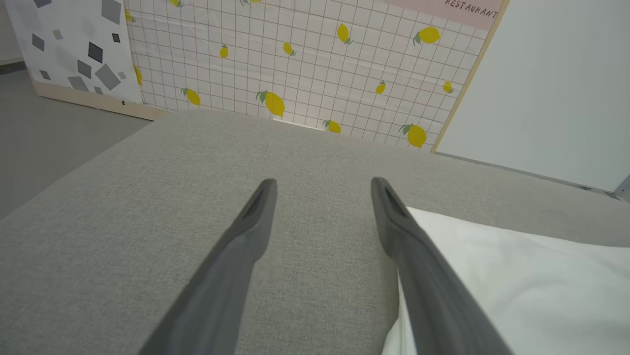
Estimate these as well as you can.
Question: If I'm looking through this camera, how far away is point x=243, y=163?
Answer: 34.0 cm

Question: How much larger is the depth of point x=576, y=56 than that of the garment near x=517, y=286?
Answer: 63.8 cm

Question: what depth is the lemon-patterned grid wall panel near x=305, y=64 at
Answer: 87.3 cm

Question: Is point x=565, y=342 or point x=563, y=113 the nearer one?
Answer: point x=565, y=342

